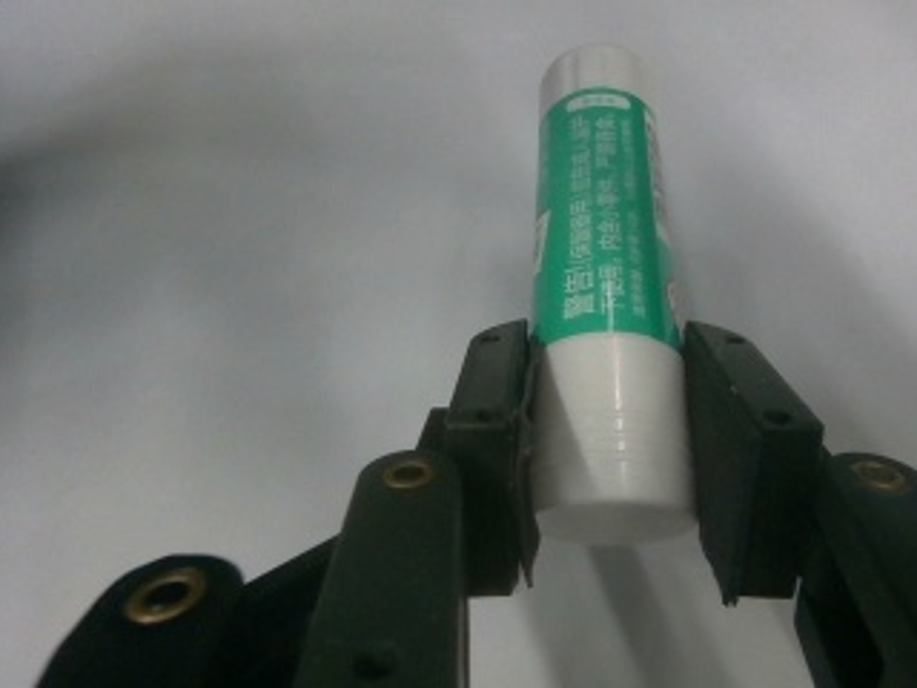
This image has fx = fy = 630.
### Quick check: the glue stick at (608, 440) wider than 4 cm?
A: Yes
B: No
B

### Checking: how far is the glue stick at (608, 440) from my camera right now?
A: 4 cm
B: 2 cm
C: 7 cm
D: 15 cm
C

